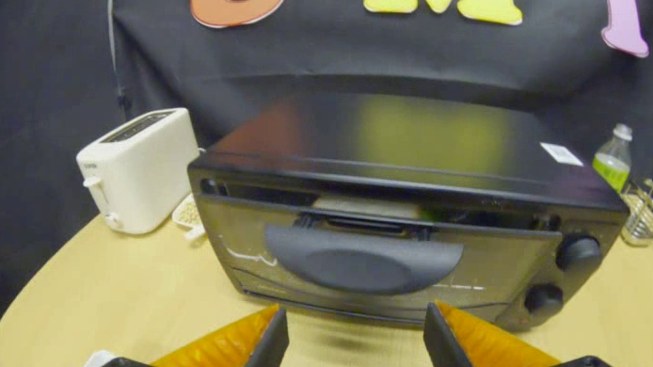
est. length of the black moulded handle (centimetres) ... 11.3
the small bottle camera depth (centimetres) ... 33.1
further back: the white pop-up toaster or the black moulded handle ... white pop-up toaster
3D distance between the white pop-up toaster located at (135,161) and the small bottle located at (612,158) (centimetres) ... 67.9
